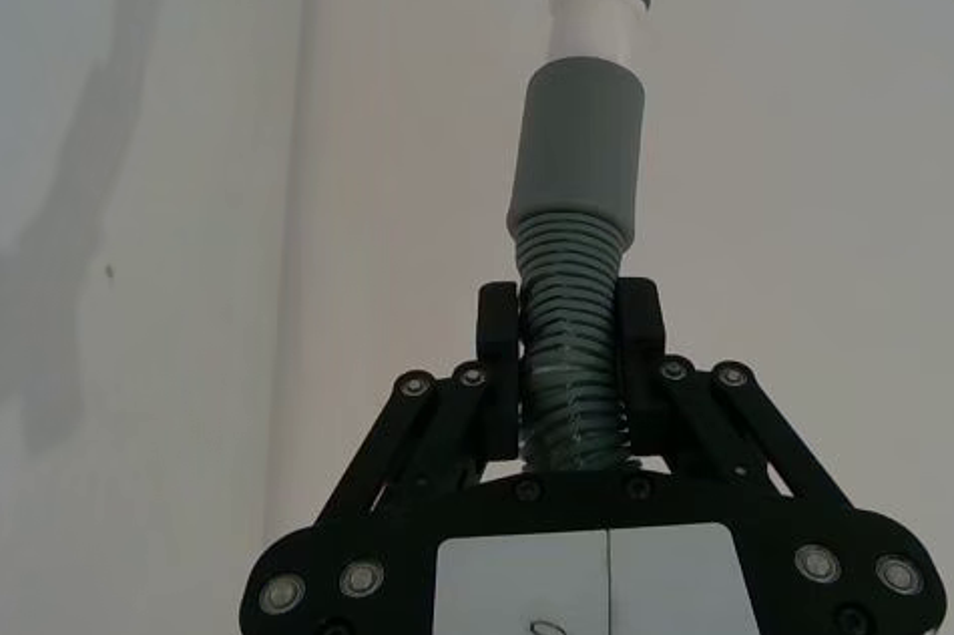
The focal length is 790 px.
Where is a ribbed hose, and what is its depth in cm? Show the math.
Location: (567, 252)
Edge pixels: (528, 342), (614, 341)
Apparent span = sqrt((614 - 528)^2 + (342 - 341)^2) = 86 px
Real span ≈ 1.8 cm
Depth = focal length * real span / apparent span = 790 * 1.8 / 86 = 16.5 cm
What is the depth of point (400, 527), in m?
0.112
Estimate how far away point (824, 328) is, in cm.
45.1
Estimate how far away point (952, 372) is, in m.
0.438
